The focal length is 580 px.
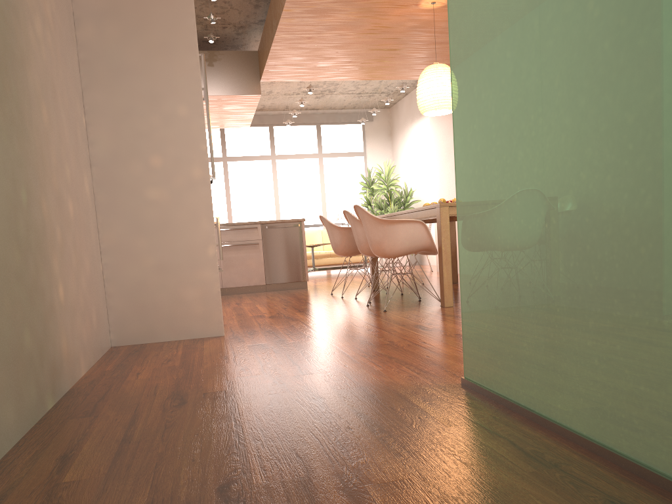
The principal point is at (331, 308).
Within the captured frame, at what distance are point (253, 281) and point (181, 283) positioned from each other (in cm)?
358

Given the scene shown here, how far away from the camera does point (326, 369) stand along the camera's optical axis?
8.64 ft

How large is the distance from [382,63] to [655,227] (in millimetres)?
6898

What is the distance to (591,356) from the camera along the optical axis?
4.73 feet

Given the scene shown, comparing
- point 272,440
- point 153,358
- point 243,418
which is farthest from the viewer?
point 153,358

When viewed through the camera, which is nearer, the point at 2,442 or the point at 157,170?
the point at 2,442

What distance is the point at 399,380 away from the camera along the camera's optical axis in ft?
7.66

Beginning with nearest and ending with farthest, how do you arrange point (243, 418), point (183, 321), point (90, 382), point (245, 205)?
1. point (243, 418)
2. point (90, 382)
3. point (183, 321)
4. point (245, 205)

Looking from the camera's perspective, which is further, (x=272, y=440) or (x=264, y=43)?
(x=264, y=43)

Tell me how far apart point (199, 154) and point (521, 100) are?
2.54 metres

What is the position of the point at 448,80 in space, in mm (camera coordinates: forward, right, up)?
(5487, 1108, 2159)

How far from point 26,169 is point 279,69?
5.72m

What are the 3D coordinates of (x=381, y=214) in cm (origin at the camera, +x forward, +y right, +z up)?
(1252, 108, 203)

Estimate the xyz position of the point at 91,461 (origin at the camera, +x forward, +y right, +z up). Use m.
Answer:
(1.64, -0.68, -0.44)

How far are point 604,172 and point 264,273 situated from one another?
622cm

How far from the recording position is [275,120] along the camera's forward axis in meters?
12.2

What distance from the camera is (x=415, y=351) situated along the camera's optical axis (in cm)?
290

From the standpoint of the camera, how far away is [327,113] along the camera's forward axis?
40.9 ft

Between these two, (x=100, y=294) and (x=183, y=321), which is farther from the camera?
(x=183, y=321)

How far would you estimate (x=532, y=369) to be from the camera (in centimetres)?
172

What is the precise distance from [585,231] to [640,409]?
44 centimetres

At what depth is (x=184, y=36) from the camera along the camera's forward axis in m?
3.64

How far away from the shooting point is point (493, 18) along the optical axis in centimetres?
175
